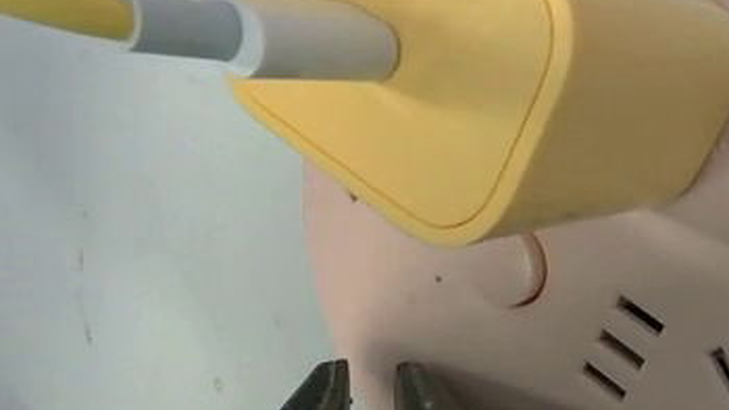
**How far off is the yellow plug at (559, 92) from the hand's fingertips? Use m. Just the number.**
0.088

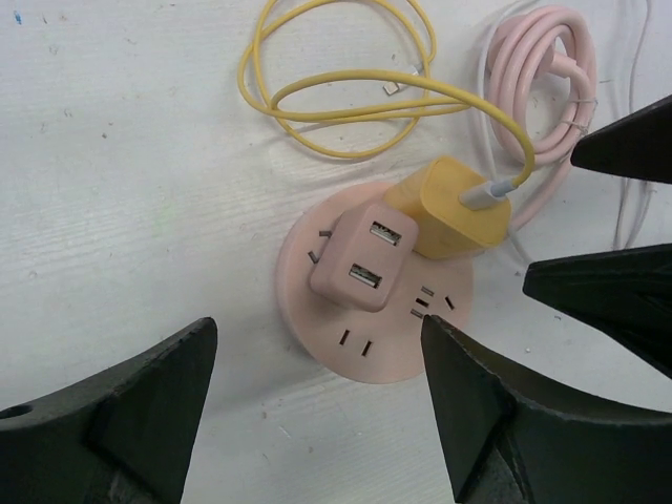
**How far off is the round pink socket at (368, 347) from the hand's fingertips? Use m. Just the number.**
0.057

